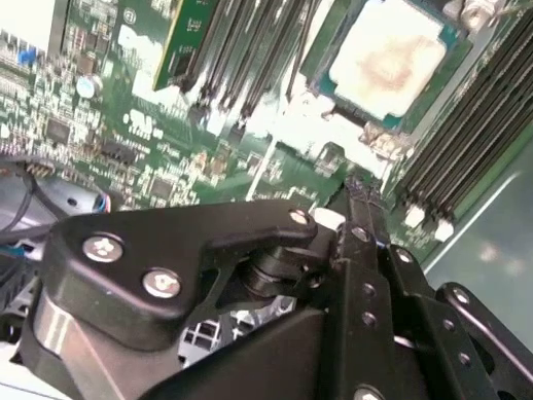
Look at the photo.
<question>Camera-to-cpu range in cm?</question>
<answer>18.4 centimetres.</answer>
<question>I'd like to know the width of the cpu. Measure in cm.</question>
<answer>4.3 centimetres.</answer>
